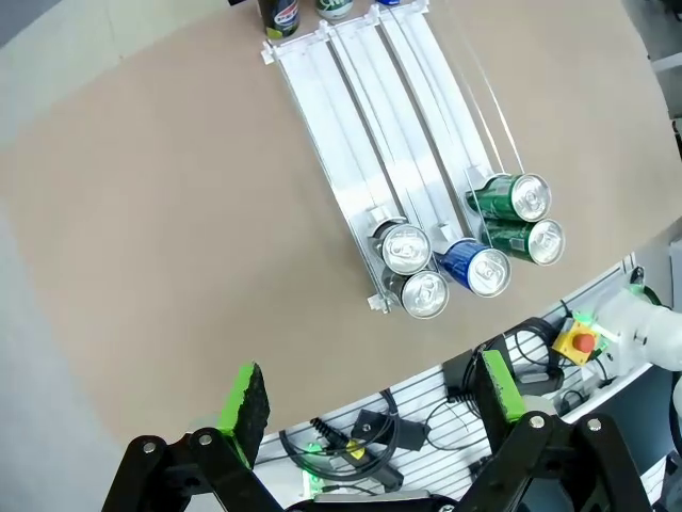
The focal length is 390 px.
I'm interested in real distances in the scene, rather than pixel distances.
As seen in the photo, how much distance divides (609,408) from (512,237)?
62.4 cm

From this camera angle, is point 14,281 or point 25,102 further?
point 14,281

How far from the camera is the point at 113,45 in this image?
45.3 cm

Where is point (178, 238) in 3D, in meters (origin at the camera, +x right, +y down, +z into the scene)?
(-0.218, -0.030, 0.491)

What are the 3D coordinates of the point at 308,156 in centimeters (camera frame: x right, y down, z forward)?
(-4.1, -13.6, 48.9)

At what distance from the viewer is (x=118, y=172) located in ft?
1.539

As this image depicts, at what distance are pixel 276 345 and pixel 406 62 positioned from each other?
0.430 m

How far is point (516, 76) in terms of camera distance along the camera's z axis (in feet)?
1.624

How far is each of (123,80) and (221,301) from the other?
1.160 feet

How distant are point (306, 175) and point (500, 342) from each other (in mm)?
490

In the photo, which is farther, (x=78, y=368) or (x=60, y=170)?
(x=78, y=368)

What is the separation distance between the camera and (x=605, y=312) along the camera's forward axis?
689mm

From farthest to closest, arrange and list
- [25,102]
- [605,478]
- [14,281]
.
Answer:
1. [14,281]
2. [25,102]
3. [605,478]

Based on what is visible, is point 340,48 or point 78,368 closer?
point 340,48

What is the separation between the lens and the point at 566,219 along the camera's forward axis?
535 mm

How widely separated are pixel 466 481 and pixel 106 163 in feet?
3.082

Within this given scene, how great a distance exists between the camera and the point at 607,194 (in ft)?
1.760

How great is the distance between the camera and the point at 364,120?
48.6 cm

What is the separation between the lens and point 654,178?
54.2 cm

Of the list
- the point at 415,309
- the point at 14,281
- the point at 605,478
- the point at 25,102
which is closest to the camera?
the point at 605,478

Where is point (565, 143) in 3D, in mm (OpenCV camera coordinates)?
(355, -185, 517)

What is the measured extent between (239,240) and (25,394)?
1070 mm

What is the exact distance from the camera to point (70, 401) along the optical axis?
2.973 feet
